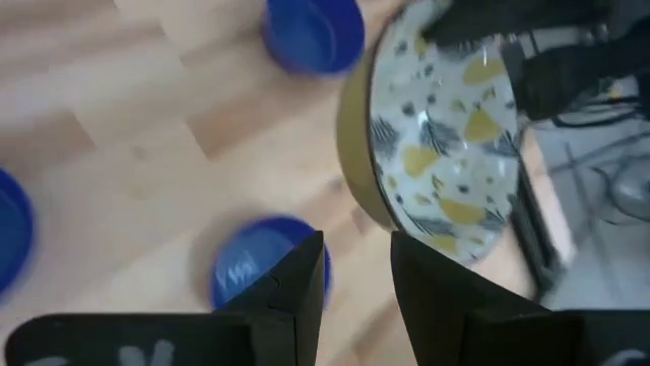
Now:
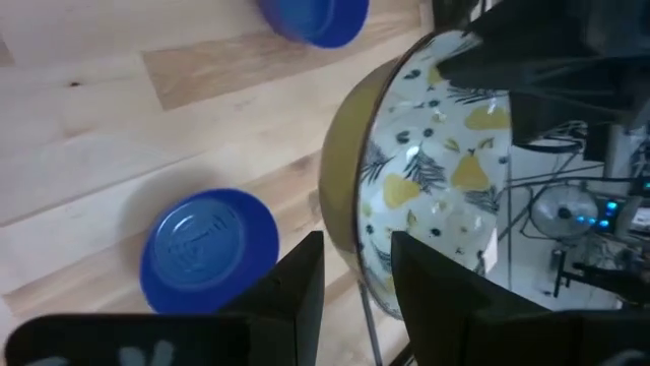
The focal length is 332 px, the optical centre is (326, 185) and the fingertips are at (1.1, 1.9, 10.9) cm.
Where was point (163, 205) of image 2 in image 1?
[221, 242]
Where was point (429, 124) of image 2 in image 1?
[429, 91]
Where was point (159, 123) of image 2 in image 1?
[209, 173]
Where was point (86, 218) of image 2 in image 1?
[160, 266]
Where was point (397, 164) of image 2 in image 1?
[410, 135]
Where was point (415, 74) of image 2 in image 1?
[403, 48]
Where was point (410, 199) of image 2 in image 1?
[431, 165]
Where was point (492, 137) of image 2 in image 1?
[492, 86]
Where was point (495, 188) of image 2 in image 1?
[509, 132]
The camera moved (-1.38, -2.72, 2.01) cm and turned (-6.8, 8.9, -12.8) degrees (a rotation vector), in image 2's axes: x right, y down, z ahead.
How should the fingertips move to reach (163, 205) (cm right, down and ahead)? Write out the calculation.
Same point in image 1: (221, 242)
Lens distortion: small
Without the rotation = (221, 242) rotated by (6.8, -8.9, 12.8) degrees = (156, 173)
Shift in y = 173 - 205 = -32 px
Pixels from centre = 173 - 185 = -12 px
Depth = (focal length · move down - pixels from centre · move ahead) / shift = (332 · (-2.72) - (-12) · 2.01) / (-32) = (-903.04 - (-24.12)) / (-32) = -878.92 / (-32) = 27.5 cm
Right of the camera = (x - centre x) · depth / focal length = (163 - 326) · 27.5 / 332 = -13.5 cm
Down from the camera = (y - centre y) · depth / focal length = (205 - 185) · 27.5 / 332 = 1.7 cm
Offset = (right, down, depth) - fingertips = (-13.5, 1.7, 27.5) - (1.1, 1.9, 10.9) = (-14.6, -0.2, 16.6) cm
Between the fingers? no
